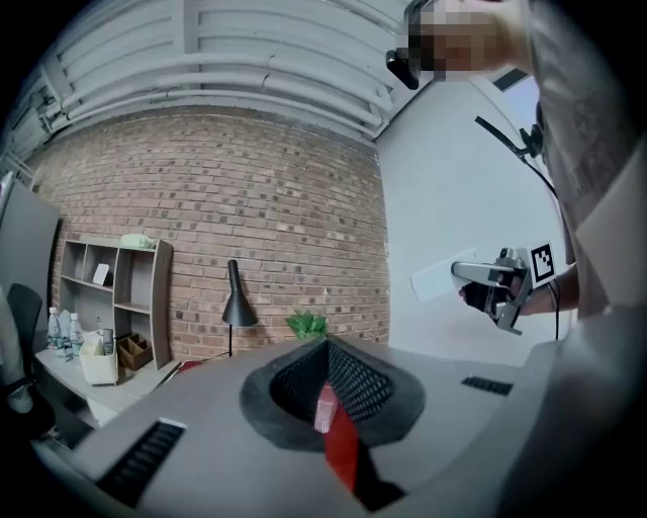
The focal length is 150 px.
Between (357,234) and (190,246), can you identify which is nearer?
(190,246)

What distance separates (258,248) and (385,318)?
39.36 inches

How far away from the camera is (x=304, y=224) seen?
0.928m

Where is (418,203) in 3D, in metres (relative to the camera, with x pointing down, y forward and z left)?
(-0.399, 0.955, -0.674)

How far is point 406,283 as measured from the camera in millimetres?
994

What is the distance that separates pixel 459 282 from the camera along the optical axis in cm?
21.7

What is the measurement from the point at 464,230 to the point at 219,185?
1430 millimetres

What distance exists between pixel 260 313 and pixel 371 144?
5.982ft

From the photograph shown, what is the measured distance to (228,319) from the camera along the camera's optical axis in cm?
51.0

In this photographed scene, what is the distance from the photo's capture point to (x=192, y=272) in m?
0.654

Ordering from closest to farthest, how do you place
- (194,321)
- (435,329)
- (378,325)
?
(194,321)
(435,329)
(378,325)

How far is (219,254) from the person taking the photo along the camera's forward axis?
2.369 feet

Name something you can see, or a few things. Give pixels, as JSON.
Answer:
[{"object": "cream bin", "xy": [98, 364]}]

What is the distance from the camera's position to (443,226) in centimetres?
78.2

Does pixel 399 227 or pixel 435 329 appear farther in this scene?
pixel 399 227

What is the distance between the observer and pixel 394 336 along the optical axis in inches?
39.80

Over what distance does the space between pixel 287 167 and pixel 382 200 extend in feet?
2.703

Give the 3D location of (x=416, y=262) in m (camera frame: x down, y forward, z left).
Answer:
(0.019, 0.946, -0.628)
